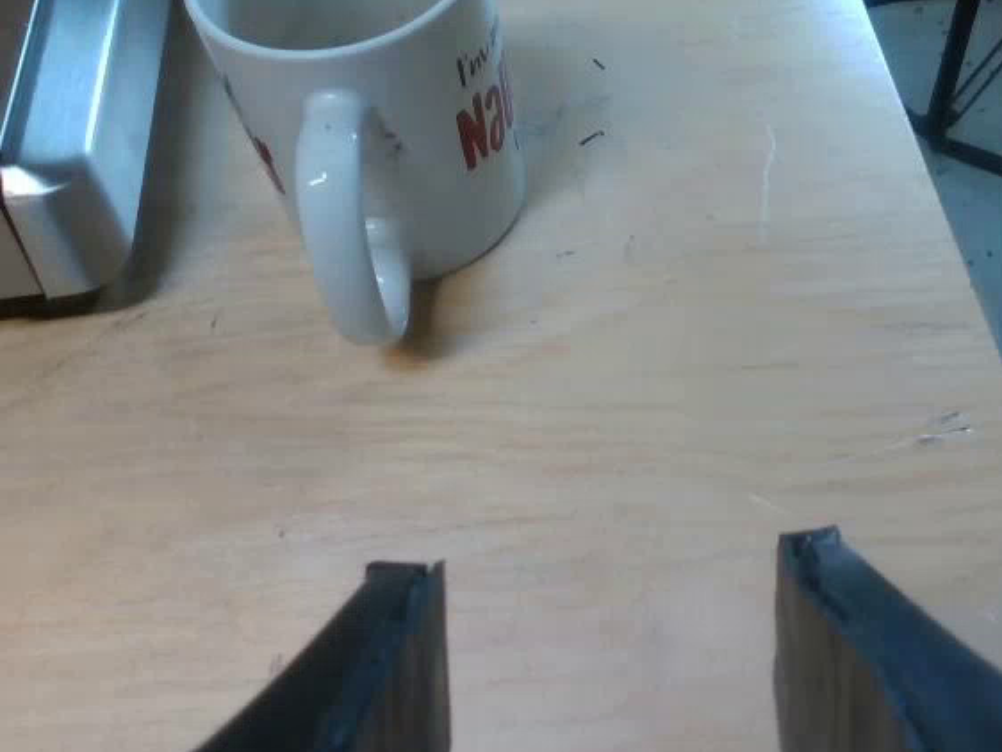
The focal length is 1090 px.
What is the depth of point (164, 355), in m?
0.35
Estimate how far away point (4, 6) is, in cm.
36.1
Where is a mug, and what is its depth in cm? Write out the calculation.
Location: (430, 150)
Endpoints: (256, 148), (510, 99)
Size in pixels = √((510 - 256)² + (148 - 99)²) = 259 px
Physical size ≈ 7.6 cm
Depth = focal length · physical size / size in pixels = 1090 · 7.6 / 259 = 32.0 cm
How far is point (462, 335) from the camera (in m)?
0.35
